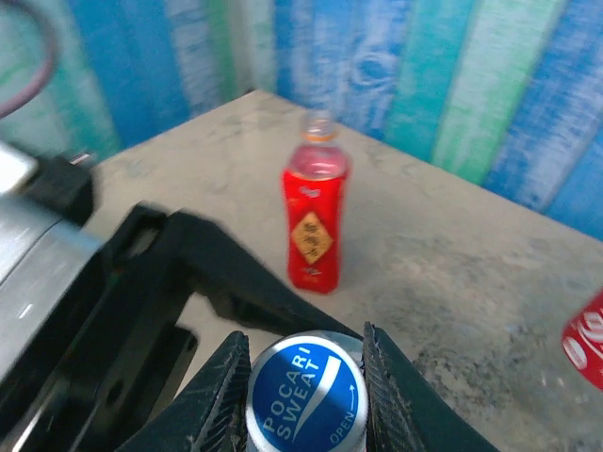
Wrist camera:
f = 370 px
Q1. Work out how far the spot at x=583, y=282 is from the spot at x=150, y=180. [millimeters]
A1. Somewhere around 625 millimeters.

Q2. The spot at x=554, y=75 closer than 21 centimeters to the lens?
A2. no

